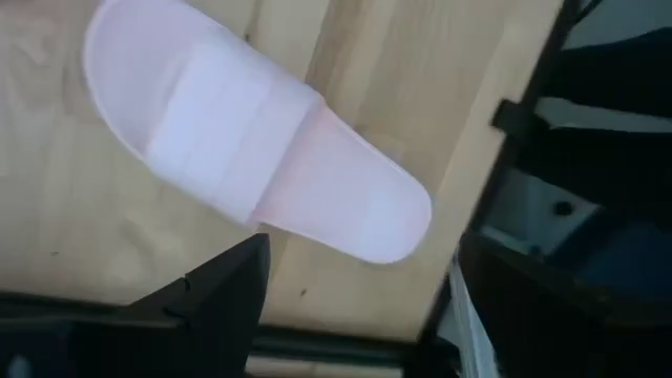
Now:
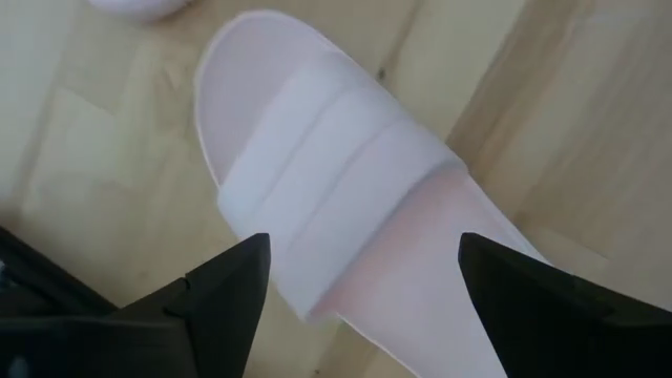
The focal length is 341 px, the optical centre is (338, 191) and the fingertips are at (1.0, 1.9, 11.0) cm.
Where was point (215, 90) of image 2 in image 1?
[107, 64]
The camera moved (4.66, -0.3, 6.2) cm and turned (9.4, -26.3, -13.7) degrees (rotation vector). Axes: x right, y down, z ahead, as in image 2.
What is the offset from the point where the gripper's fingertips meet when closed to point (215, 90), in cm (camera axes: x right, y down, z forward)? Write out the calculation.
Match in image 1: (107, 64)
Lens distortion: small
With the camera's turn undone = (107, 64) rotated by (-9.4, 26.3, 13.7) degrees = (318, 114)
Parallax in x = 318 - 215 = 103 px
Pixels from centre = 318 - 338 = -20 px
Depth = (focal length * move right - pixels from centre * move ahead) / parallax = (341 * 4.66 - (-20) * 6.2) / 103 = (1589.06 - (-124)) / 103 = 1713.06 / 103 = 16.6 cm
Right of the camera = (x - centre x) * depth / focal length = (215 - 338) * 16.6 / 341 = -6.0 cm
Down from the camera = (y - centre y) * depth / focal length = (90 - 191) * 16.6 / 341 = -4.9 cm
Offset = (right, down, depth) - fingertips = (-6.0, -4.9, 16.6) - (1.0, 1.9, 11.0) = (-7.0, -6.8, 5.6) cm
Would closing now pinch that exact spot? no
